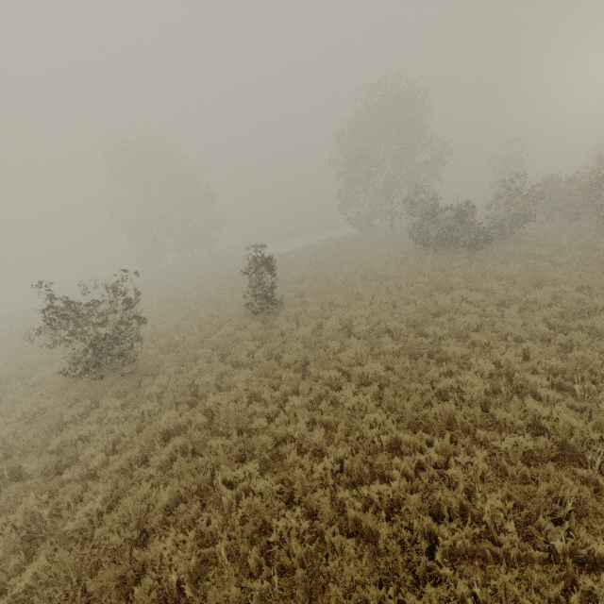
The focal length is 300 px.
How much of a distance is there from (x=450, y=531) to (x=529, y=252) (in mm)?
16374

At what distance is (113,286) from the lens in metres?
10.5

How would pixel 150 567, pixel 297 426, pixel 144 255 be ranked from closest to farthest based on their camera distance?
pixel 150 567 < pixel 297 426 < pixel 144 255

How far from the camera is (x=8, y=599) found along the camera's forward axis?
4.49 meters

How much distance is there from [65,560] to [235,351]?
278 inches

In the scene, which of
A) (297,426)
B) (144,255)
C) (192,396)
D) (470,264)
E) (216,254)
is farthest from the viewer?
(216,254)

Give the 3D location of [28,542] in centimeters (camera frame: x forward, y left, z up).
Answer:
(556, 503, -442)

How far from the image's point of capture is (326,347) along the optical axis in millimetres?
10469

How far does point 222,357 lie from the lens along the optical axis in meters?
11.6

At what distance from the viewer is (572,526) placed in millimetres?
3896

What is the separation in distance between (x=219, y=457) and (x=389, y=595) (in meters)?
3.63

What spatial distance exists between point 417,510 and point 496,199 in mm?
20337

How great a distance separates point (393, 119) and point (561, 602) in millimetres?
30801

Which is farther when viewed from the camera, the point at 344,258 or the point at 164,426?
the point at 344,258

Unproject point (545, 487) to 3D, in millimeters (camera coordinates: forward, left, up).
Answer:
(4074, -3278, -2502)

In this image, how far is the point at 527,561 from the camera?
3.88 m

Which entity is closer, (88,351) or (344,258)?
(88,351)

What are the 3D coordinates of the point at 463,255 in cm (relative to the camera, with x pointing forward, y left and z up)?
(1802, -966, 279)

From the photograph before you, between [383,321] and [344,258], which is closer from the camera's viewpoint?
[383,321]

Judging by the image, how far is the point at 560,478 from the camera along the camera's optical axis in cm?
453

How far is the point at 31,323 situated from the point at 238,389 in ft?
83.1

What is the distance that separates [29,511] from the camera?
5.62 meters

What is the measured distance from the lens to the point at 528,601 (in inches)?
129
